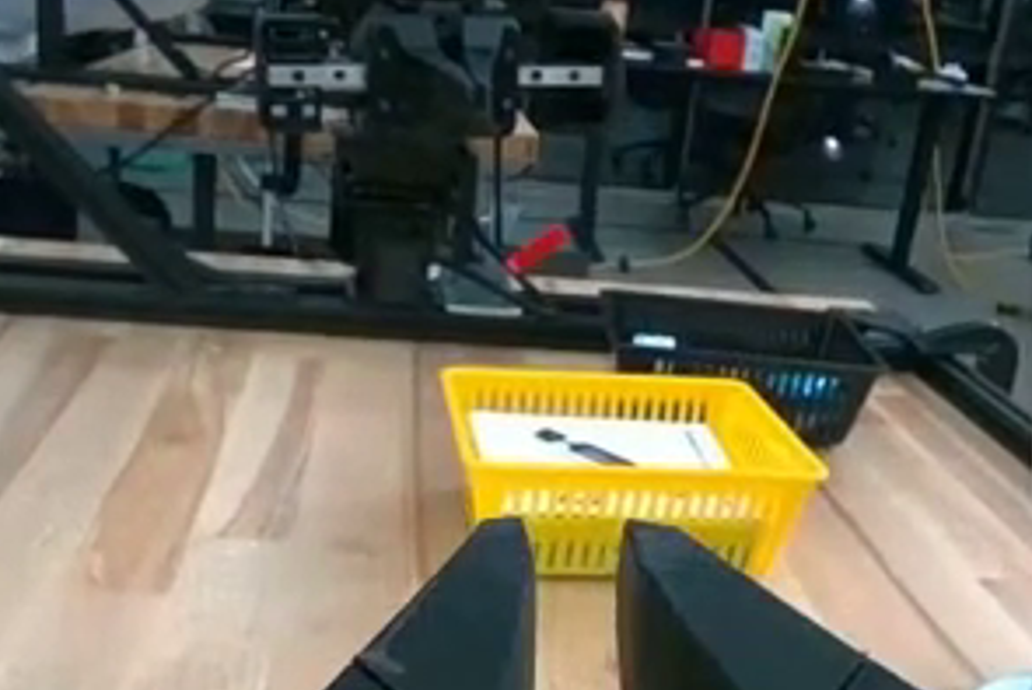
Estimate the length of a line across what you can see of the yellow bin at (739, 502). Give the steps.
True size: about 14.8 cm
Opposite edges: (467, 472), (823, 472)
Size in the image = 823 - 467 = 356 px
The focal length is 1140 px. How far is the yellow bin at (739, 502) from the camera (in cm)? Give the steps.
Depth = focal length * true size / size in the image = 1140 * 14.8 / 356 = 47.4 cm
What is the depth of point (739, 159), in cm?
433.6
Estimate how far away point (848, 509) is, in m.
0.575
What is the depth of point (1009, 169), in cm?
442.9
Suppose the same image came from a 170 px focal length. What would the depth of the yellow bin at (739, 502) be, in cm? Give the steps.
Depth = focal length * true size / size in the image = 170 * 14.8 / 356 = 7.1 cm
